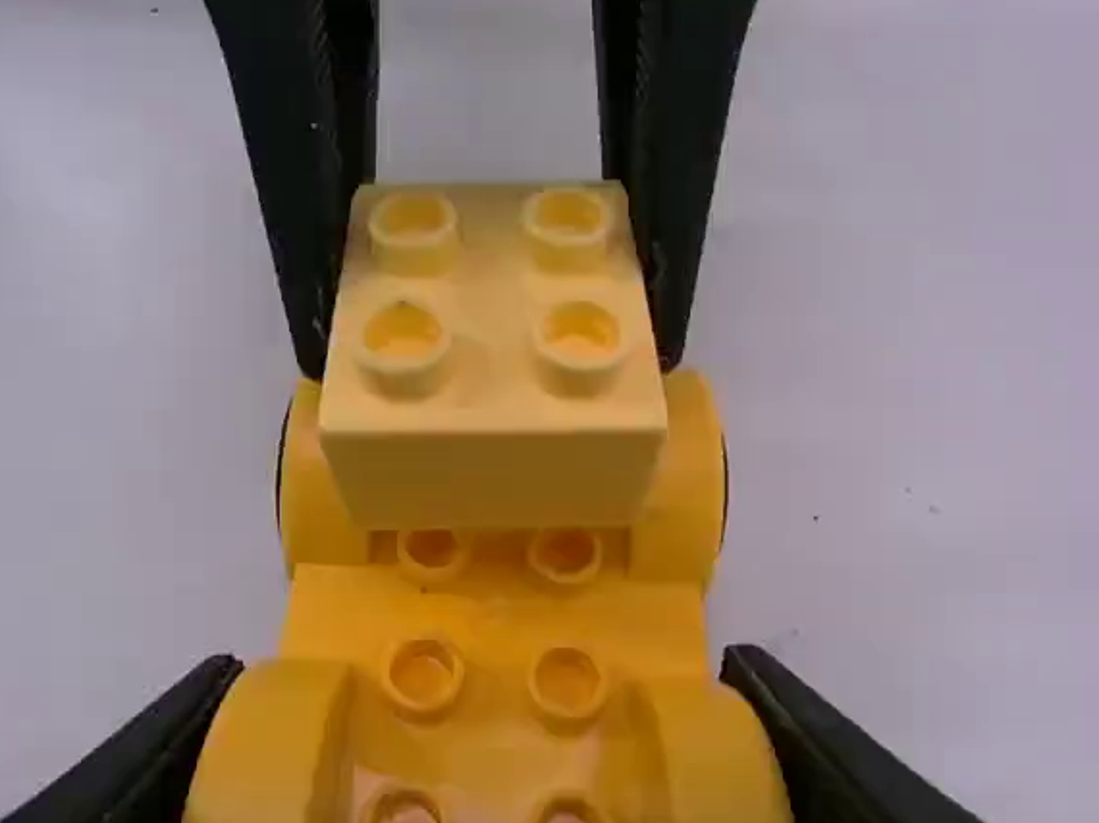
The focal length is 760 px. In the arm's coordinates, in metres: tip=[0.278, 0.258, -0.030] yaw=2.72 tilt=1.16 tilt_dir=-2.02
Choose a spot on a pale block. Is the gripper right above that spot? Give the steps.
Pale block: pixel (492, 315)
Where the gripper would land: (489, 694)
Gap right in the picture ~ -0.001 m
Gap up in the picture ~ 0.022 m
Picture right, in the arm's axes = (cos(yaw), sin(yaw)) = (cos(2.72), sin(2.72)) = (-0.912, 0.409)
Picture up, in the arm's axes = (-sin(yaw), cos(yaw)) = (-0.409, -0.912)
Move = gap right * picture right + gap up * picture up = -0.001 * (-0.912, 0.409) + 0.022 * (-0.409, -0.912) = (-0.008, -0.020) m
New position = tip + move = (0.278, 0.258) + (-0.008, -0.020) = (0.270, 0.238) m
Distance to move = sqrt((-0.008)**2 + (-0.020)**2) = 0.022 m
Lined up (within 0.02 m)? 0.022 >= 0.02, so no
